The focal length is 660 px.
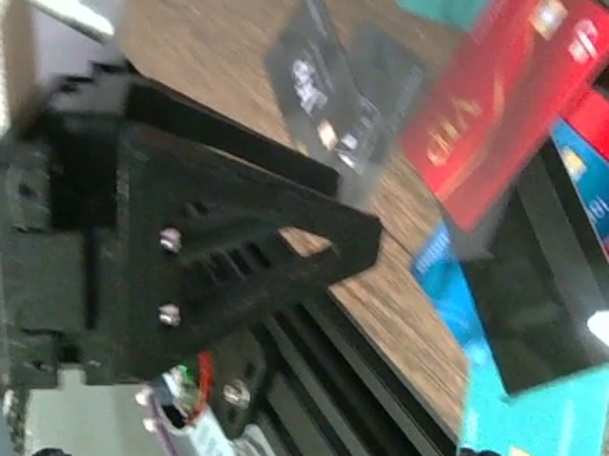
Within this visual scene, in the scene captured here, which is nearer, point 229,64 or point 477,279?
point 477,279

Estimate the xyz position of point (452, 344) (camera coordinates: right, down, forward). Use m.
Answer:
(0.057, 0.045, 0.256)

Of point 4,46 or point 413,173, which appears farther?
point 413,173

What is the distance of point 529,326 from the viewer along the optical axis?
0.229 metres

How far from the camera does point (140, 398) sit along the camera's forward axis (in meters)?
0.481

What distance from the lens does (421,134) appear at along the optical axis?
27.2 centimetres

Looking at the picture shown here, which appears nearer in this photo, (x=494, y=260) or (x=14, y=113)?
(x=14, y=113)

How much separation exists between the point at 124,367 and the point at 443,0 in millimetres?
187

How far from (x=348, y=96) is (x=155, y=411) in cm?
28.2

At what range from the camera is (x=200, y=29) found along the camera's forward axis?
17.00 inches

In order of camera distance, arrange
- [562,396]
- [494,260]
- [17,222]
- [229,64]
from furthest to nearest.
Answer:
1. [229,64]
2. [494,260]
3. [562,396]
4. [17,222]

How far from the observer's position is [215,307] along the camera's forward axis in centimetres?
18.2

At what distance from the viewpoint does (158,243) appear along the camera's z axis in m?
0.160

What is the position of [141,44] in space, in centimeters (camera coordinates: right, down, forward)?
(-12.9, -14.5, 51.5)

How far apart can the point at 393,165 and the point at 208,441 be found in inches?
8.88

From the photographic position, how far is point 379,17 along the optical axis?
0.293 metres

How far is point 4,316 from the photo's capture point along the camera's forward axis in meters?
0.147

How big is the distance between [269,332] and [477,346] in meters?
0.142

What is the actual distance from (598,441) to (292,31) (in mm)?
241

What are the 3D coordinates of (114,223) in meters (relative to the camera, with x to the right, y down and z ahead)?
(-0.047, -0.001, 0.161)

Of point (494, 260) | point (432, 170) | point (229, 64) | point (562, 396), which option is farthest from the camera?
point (229, 64)

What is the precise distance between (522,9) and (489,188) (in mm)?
63

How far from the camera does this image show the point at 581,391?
8.38 inches
